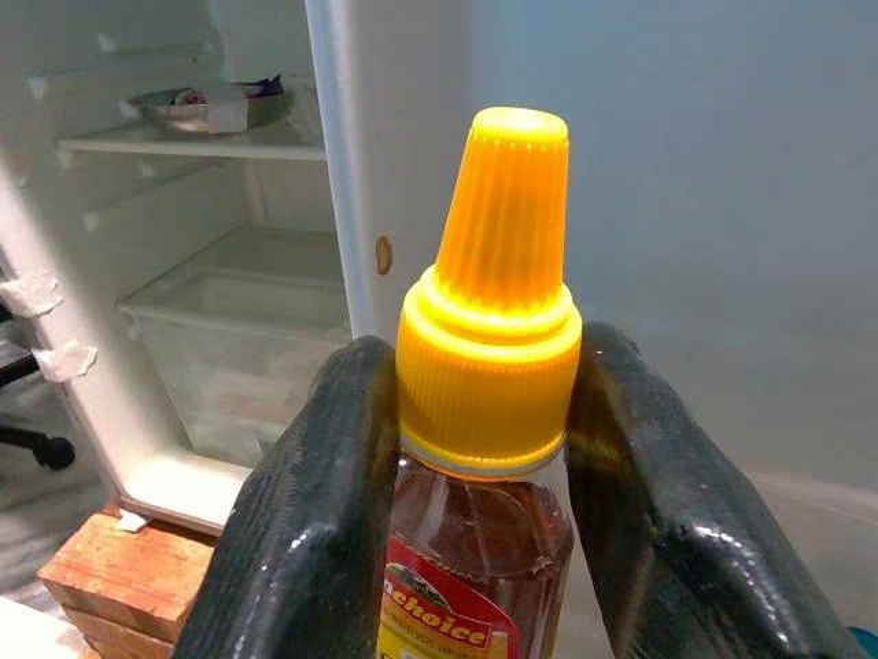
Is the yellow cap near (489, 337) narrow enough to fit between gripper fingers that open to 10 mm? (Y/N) N.
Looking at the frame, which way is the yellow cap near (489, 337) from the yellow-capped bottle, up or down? up
